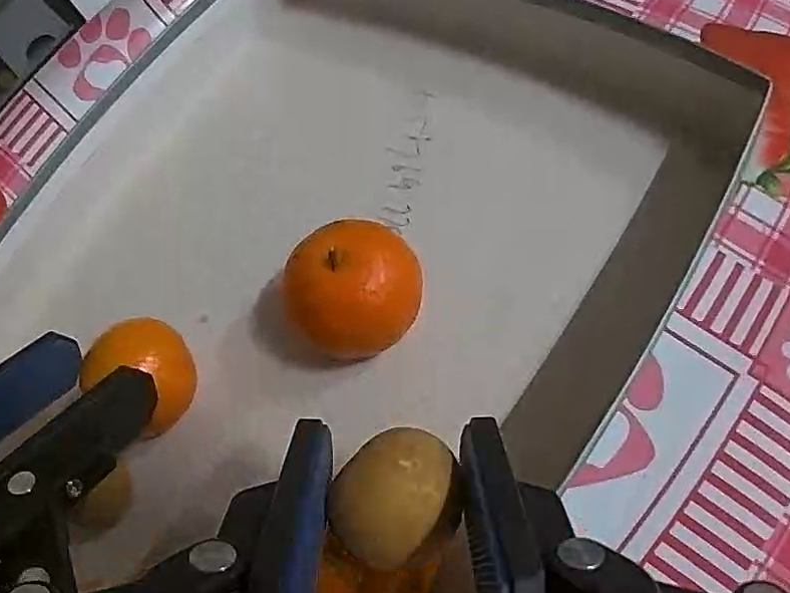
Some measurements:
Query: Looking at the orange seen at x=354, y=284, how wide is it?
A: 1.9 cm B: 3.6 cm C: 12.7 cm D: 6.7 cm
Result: B: 3.6 cm
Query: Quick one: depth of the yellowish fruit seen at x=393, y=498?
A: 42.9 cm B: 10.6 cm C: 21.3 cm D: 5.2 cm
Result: B: 10.6 cm
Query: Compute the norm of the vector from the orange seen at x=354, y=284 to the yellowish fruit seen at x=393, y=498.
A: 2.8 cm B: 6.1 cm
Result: B: 6.1 cm
